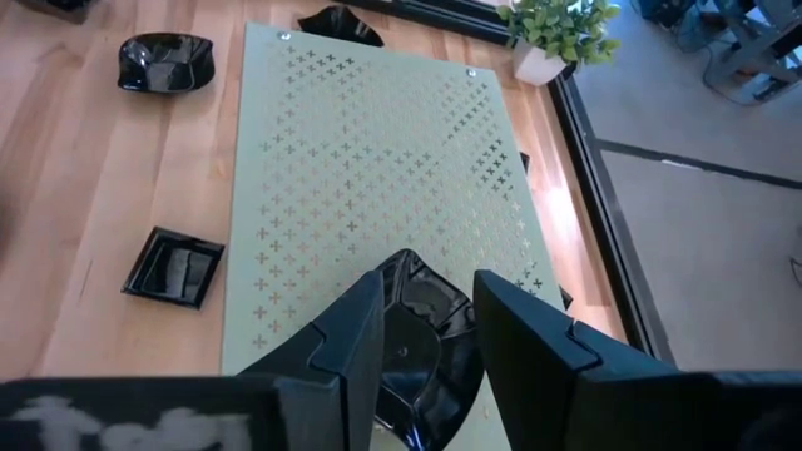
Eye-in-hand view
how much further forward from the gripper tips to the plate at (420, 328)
About 9.9 cm.

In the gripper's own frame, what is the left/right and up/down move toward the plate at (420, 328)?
0.2 cm to the right and 8.0 cm down.

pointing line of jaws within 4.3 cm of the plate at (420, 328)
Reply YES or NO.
NO

